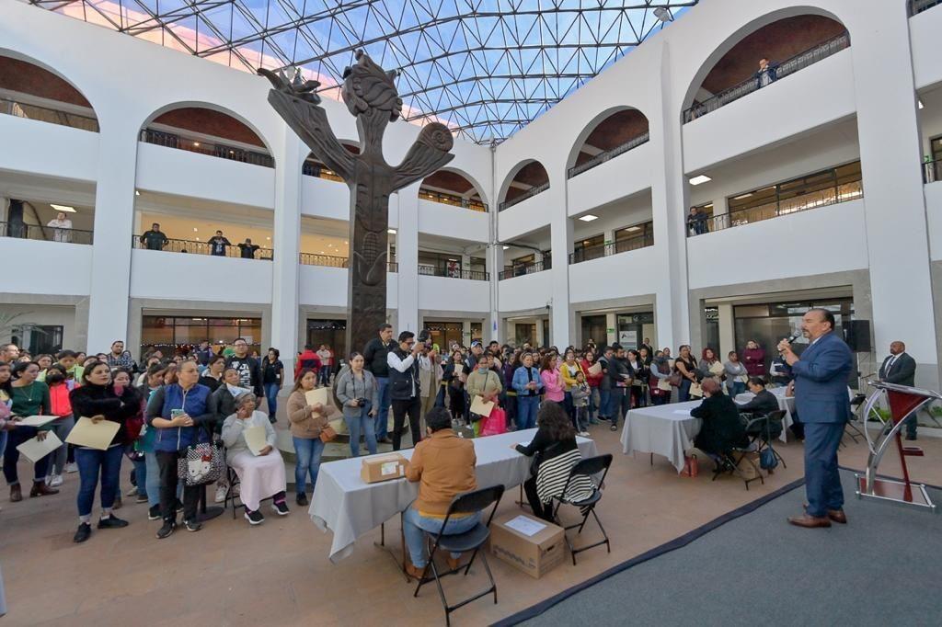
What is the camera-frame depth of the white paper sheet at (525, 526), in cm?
341.2
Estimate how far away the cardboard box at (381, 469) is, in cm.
312.5
